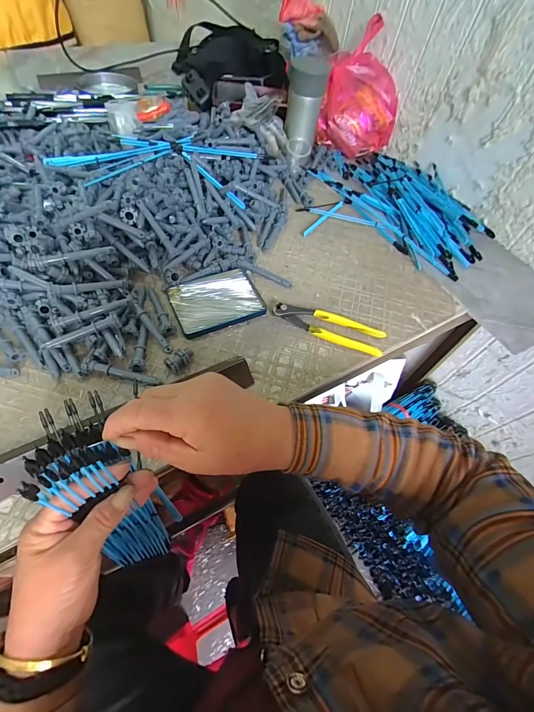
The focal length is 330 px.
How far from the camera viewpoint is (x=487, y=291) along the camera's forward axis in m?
0.55

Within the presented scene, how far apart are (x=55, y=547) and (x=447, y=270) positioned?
634 millimetres

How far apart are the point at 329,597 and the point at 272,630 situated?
0.10 metres

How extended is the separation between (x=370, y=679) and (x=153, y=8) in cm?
238.4

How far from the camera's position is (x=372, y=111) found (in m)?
0.70

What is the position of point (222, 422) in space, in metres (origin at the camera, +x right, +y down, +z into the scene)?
(-0.030, 0.045, 0.221)

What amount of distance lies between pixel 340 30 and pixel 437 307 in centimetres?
70.8

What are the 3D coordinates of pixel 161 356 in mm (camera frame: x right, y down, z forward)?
(-141, 1, 436)

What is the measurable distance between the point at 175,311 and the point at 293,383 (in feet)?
0.65

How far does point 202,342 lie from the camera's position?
1.493 ft

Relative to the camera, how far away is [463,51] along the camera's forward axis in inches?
22.22

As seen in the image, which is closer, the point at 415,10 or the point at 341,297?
the point at 341,297

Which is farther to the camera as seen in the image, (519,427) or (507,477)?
(519,427)

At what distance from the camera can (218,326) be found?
0.47 meters

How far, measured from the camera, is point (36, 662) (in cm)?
22.0

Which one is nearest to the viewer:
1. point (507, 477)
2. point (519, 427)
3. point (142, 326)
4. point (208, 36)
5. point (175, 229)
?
point (507, 477)

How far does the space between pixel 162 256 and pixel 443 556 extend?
0.51 metres

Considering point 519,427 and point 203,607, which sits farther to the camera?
point 203,607

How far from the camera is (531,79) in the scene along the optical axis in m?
0.51

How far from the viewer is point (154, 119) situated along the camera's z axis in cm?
61.6

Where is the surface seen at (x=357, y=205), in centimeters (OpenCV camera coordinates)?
(18.1, -30.3, 65.7)

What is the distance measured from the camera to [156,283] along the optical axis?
0.51m

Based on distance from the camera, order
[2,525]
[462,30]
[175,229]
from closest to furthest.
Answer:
[2,525]
[175,229]
[462,30]
